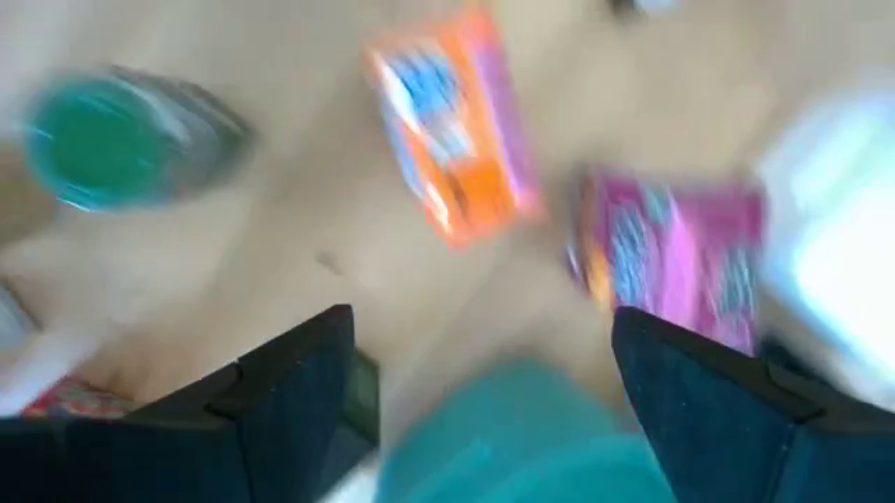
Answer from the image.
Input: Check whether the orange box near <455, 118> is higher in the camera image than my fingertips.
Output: Yes.
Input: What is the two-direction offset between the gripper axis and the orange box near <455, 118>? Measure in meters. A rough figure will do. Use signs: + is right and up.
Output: [-0.01, 0.04]
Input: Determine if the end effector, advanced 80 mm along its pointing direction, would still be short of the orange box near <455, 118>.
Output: No.
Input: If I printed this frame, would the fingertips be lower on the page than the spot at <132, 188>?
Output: Yes.
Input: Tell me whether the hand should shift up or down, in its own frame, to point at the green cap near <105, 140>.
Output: up
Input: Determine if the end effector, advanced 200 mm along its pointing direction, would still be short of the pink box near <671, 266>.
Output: No.
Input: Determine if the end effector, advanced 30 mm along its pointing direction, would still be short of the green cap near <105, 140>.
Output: Yes.
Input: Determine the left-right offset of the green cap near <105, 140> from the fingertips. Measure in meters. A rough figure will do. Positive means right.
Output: -0.12
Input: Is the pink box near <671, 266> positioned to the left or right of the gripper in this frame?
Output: right
